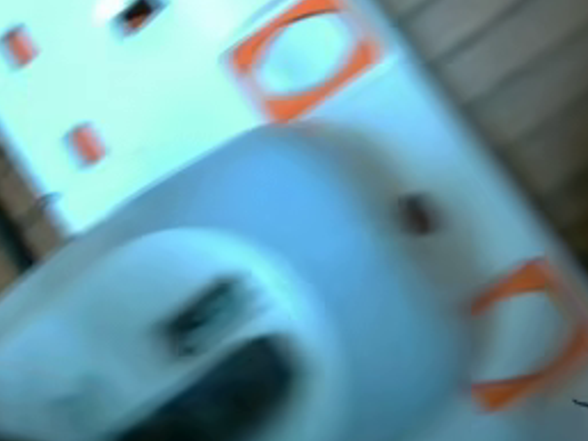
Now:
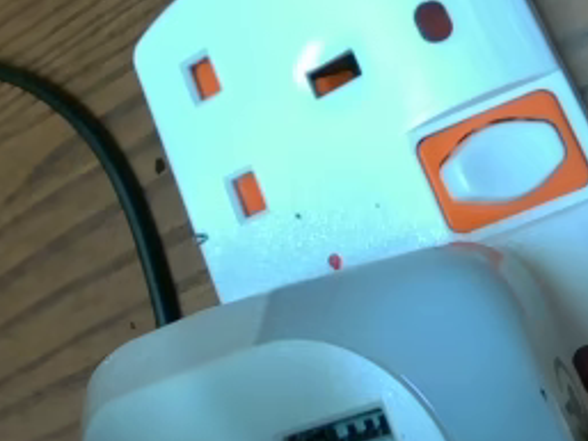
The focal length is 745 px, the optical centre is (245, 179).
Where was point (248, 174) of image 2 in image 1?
[83, 126]
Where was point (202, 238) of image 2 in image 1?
[54, 197]
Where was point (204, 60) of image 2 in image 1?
[15, 30]
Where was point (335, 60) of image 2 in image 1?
[137, 0]
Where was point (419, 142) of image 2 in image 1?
[230, 54]
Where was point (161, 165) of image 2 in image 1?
[0, 150]
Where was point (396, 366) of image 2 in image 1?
[240, 229]
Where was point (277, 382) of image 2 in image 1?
[140, 278]
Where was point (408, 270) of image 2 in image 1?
[234, 150]
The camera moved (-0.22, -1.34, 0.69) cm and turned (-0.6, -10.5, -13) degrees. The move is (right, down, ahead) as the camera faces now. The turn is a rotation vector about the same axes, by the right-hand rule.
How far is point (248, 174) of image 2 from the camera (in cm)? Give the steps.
In image 1: (83, 126)
Lens distortion: small
Corrected for the turn = (83, 126) rotated by (0.6, 10.5, 13) degrees = (237, 100)
Parallax in y = 100 - 174 = -74 px
Pixels from centre = 100 - 179 = -79 px
Depth = (focal length * move down - pixels from centre * move ahead) / parallax = (745 * (-1.34) - (-79) * 0.69) / (-74) = (-998.3 - (-54.51)) / (-74) = -943.79 / (-74) = 12.8 cm
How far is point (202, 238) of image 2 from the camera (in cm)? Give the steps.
In image 1: (54, 197)
Lens distortion: small
Corrected for the turn = (54, 197) rotated by (0.6, 10.5, 13) degrees = (195, 162)
Parallax in y = 162 - 238 = -76 px
Pixels from centre = 162 - 179 = -17 px
Depth = (focal length * move down - pixels from centre * move ahead) / parallax = (745 * (-1.34) - (-17) * 0.69) / (-76) = (-998.3 - (-11.73)) / (-76) = -986.57 / (-76) = 13.0 cm
